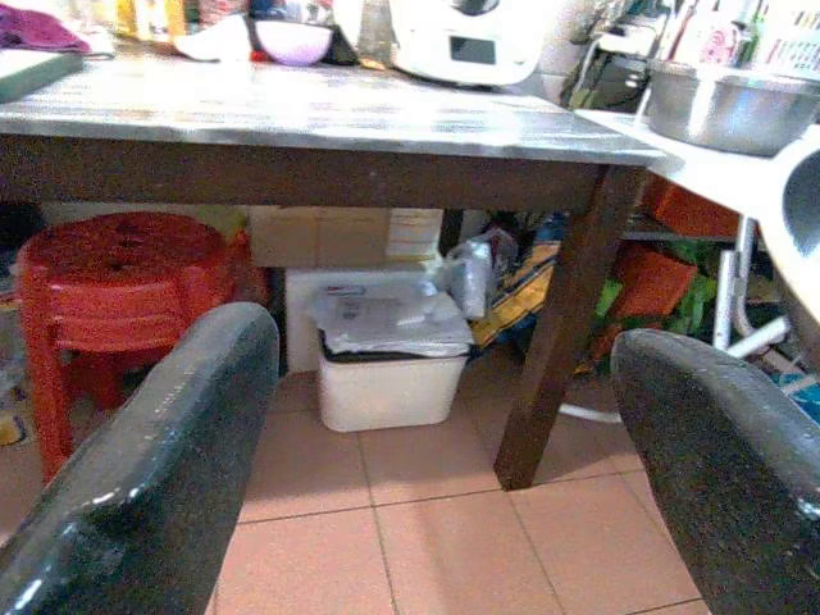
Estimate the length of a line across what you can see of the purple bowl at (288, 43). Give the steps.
Physical size ≈ 12.3 cm
Edges: (259, 40), (327, 48)
Size in pixels = √((327 - 259)² + (48 - 40)²) = 68 px
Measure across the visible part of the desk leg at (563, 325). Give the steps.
Physical size ≈ 8.2 cm
Edges: (540, 317), (587, 334)
Size in pixels = √((587 - 540)² + (334 - 317)²) = 50 px
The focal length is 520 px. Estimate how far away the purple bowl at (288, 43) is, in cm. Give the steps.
Depth = focal length × physical size / size in pixels = 520 × 12.3 / 68 = 94.1 cm
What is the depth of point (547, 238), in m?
1.112
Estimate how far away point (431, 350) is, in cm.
106.7
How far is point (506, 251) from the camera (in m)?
1.232
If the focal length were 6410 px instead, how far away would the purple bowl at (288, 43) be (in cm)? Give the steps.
Depth = focal length × physical size / size in pixels = 6410 × 12.3 / 68 = 1159.5 cm
